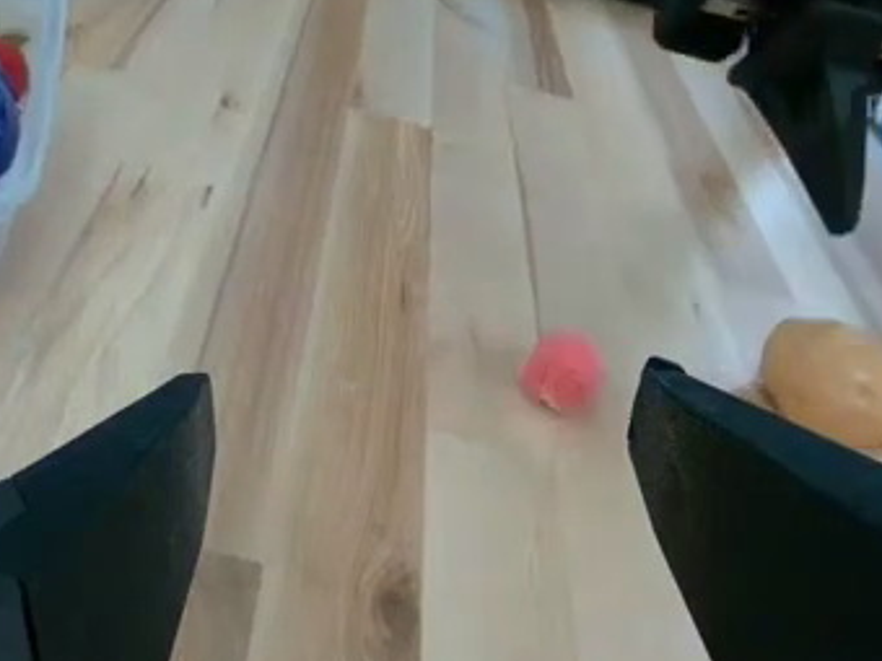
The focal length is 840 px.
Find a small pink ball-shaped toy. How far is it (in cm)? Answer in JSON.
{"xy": [559, 379], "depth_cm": 29.0}
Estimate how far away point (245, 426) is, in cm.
25.8
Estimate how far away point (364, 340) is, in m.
0.300
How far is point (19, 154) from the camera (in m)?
0.248
